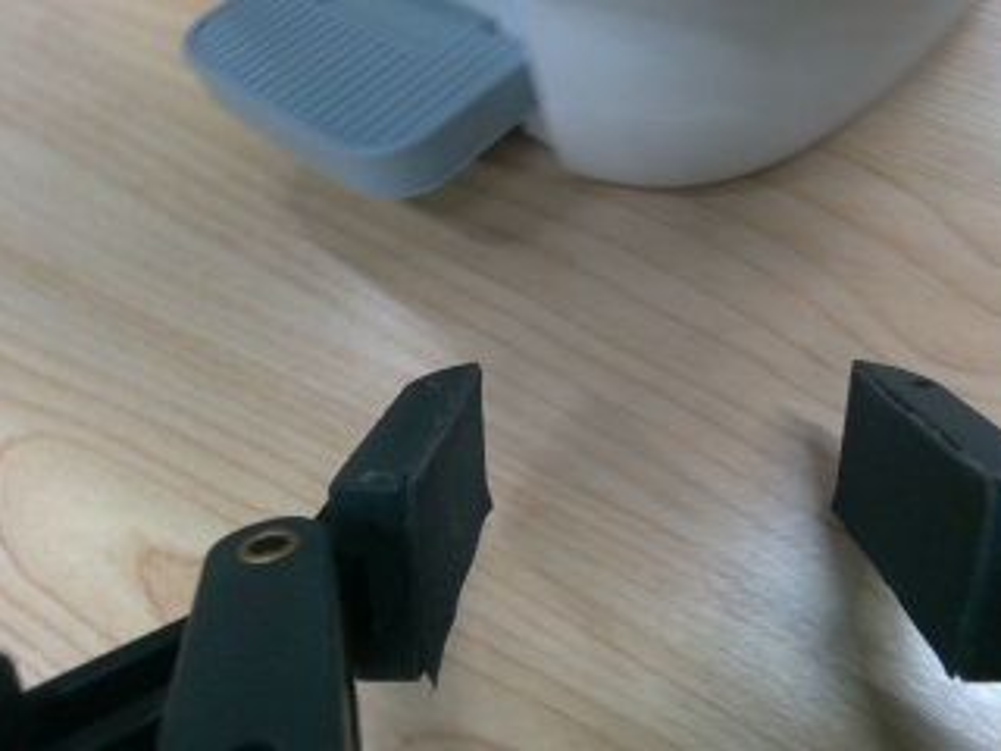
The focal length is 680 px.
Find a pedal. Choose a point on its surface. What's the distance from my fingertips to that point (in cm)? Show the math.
Where the fingertips would meet: at (659, 414), depth: about 11.2 cm
Pedal: at (358, 86), depth: about 11.8 cm
Ahead = object depth - fingertip depth = 11.8 - 11.2 = 0.6 cm
Right of the fingertips: about -5.2 cm
Down from the fingertips: about -5.7 cm
Total distance = sqrt(ahead^2 + right^2 + down^2) = sqrt(0.6^2 + (-5.2)^2 + (-5.7)^2) = 7.7 cm
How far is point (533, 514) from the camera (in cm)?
11.0
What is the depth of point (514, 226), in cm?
13.9
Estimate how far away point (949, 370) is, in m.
0.11
